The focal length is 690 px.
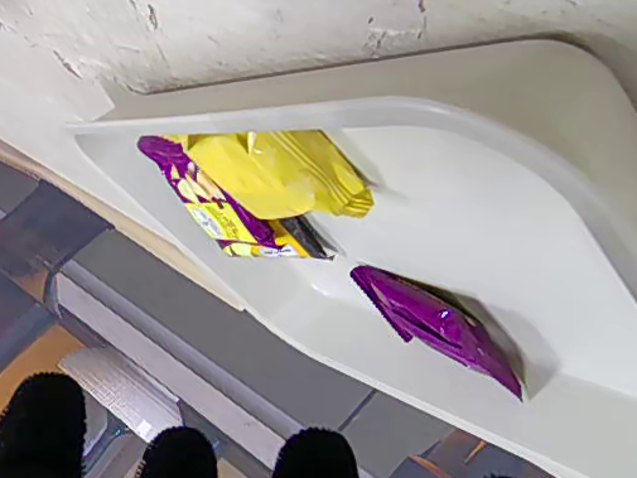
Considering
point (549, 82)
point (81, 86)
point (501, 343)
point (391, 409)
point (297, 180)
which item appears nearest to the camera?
point (549, 82)

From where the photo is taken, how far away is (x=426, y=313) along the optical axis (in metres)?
0.342

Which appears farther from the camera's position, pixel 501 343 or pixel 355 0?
pixel 501 343

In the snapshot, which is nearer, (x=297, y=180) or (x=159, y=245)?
(x=297, y=180)

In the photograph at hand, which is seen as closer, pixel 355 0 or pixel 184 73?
pixel 355 0

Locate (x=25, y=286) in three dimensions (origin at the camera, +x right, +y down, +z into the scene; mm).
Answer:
(-291, 45, 650)

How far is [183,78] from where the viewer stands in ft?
1.114

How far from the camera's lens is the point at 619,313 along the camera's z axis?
0.887ft

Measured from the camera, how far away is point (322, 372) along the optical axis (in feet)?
1.882

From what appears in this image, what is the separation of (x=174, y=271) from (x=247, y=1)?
16.37 inches

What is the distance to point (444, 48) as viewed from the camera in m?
0.215

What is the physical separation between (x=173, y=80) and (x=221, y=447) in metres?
0.313

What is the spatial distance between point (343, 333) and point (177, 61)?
0.670 ft

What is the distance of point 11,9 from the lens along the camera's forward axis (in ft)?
1.330

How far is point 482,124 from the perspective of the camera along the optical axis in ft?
0.503

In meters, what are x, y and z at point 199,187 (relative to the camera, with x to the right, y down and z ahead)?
(-0.062, -0.027, 0.362)

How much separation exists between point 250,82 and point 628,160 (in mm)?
150

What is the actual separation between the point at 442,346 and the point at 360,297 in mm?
75

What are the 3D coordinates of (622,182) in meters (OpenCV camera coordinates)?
(0.058, -0.010, 0.163)

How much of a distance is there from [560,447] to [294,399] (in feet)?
0.866

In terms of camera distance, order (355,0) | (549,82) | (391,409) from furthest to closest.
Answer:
1. (391,409)
2. (355,0)
3. (549,82)

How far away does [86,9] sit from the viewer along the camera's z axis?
13.50 inches

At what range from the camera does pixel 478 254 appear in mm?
293
